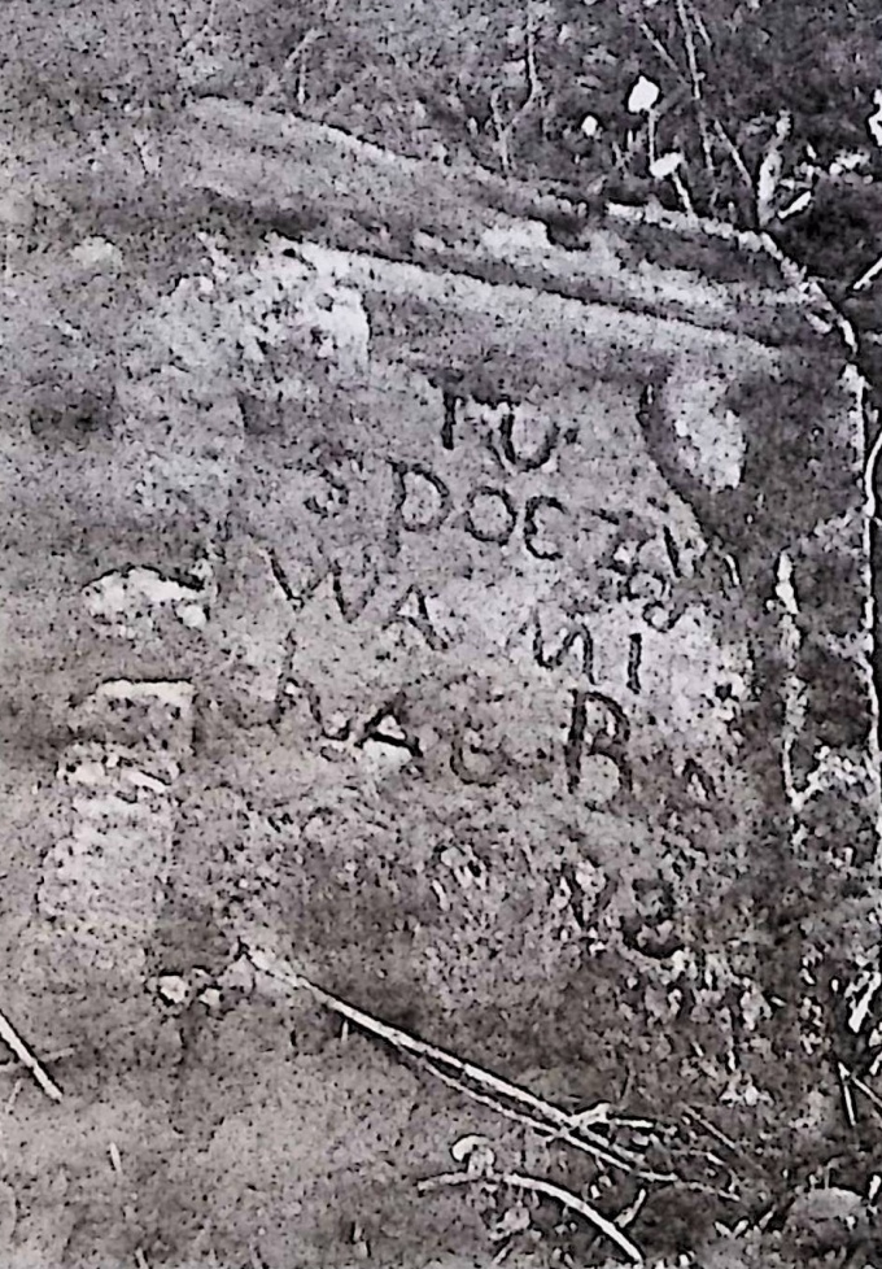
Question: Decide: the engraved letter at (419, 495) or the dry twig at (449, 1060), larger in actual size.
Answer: dry twig

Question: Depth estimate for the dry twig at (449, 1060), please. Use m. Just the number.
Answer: 1.45

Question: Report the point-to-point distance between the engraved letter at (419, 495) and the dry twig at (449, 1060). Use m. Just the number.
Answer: 0.36

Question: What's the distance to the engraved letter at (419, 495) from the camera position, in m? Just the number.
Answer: 1.49

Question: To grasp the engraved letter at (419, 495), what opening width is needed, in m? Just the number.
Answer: 0.04

